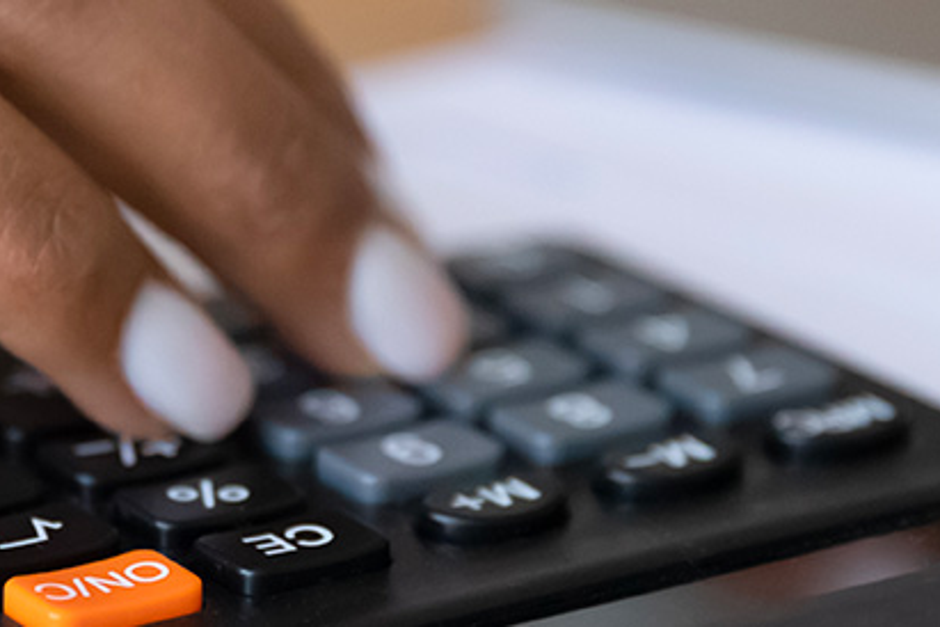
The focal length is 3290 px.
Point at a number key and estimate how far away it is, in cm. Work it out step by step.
Pixel: (579, 422)
Opposite edges: (495, 435), (664, 410)
Size in the image = sqrt((664 - 495)**2 + (435 - 410)**2) = 171 px
Actual size ~ 1.8 cm
Distance from the camera = focal length * actual size / size in the image = 3290 * 1.8 / 171 = 34.6 cm
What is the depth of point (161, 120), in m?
0.35
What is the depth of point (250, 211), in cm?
35.4
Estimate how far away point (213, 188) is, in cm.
35.2
